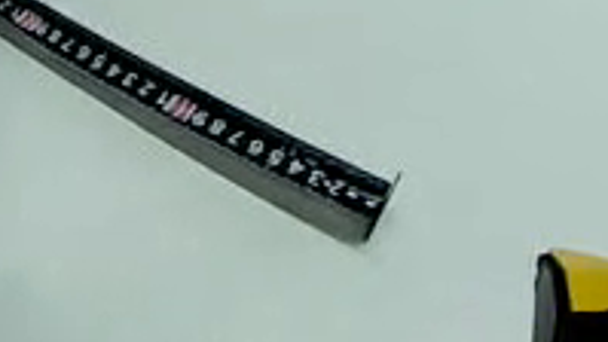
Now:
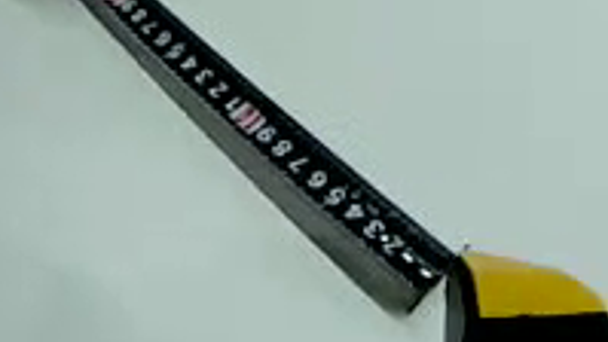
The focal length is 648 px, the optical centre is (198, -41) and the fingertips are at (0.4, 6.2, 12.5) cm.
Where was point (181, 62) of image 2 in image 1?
[106, 71]
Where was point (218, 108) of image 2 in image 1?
[150, 104]
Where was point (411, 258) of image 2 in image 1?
[355, 194]
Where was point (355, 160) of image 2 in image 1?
[284, 123]
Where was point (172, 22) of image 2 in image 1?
[88, 36]
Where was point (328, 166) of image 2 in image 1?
[263, 134]
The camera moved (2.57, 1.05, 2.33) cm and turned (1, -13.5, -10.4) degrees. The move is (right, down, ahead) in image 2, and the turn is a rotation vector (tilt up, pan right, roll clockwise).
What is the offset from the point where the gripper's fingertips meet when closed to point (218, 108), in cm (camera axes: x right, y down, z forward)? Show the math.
In image 1: (150, 104)
Lens distortion: small
With the camera's turn undone = (150, 104) rotated by (-1, 13.5, 10.4) degrees = (276, 120)
Parallax in x = 276 − 218 = 58 px
Pixels from centre = 276 − 198 = 78 px
Depth = (focal length × move right − pixels from centre × move ahead) ÷ parallax = (648 × 2.57 − 78 × 2.33) ÷ 58 = (1665.36 − 181.74) ÷ 58 = 1483.62 ÷ 58 = 25.6 cm
Right of the camera = (x − centre x) × depth ÷ focal length = (218 − 198) × 25.6 ÷ 648 = 0.8 cm
Down from the camera = (y − centre y) × depth ÷ focal length = (108 − (-41)) × 25.6 ÷ 648 = 5.9 cm
From the fingertips = (right, down, depth) − fingertips = (0.8, 5.9, 25.6) − (0.4, 6.2, 12.5) = (0.4, -0.3, 13.1) cm
Between the fingers? no
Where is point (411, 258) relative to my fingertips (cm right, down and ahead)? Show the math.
In image 1: (355, 194)
Lens distortion: too large to triangulate
Depth ≈ 20.1 cm
Right of the camera ≈ 7.5 cm
Down from the camera ≈ 10.5 cm
From the fingertips = (right, down, depth) − fingertips = (7.5, 10.5, 20.1) − (0.4, 6.2, 12.5) = (7.1, 4.3, 7.6) cm
Between the fingers? no
